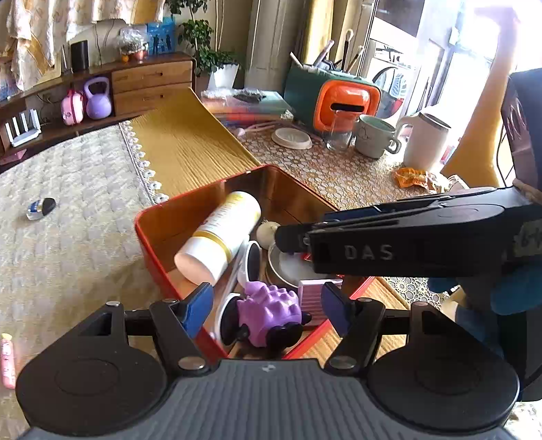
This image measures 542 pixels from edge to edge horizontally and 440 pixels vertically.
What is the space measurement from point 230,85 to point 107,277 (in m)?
1.658

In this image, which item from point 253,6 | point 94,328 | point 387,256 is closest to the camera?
point 94,328

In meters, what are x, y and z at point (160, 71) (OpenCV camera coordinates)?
(-0.650, -0.881, 1.239)

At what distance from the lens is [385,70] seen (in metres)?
1.566

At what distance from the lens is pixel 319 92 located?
18.16 inches

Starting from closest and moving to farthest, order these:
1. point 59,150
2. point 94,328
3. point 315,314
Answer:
point 94,328
point 315,314
point 59,150

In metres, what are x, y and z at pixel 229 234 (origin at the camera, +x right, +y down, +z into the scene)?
(-0.039, 0.014, 0.239)

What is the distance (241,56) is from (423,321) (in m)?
1.909

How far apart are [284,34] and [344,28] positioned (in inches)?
15.22

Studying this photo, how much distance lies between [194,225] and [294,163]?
238 millimetres

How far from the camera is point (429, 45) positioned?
1621 mm

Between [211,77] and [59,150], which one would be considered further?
[211,77]

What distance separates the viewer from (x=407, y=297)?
0.889 ft

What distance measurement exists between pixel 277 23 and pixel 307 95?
4.083 feet

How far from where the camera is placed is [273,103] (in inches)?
21.35

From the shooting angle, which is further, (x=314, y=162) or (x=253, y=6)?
(x=253, y=6)

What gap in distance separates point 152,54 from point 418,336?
1932 mm

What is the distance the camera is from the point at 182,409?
0.137 ft

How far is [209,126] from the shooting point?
476 millimetres

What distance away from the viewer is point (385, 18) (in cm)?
123.9

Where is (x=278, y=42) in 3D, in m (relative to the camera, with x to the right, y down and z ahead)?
(0.053, -1.133, 1.366)

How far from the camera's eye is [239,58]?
155.1cm
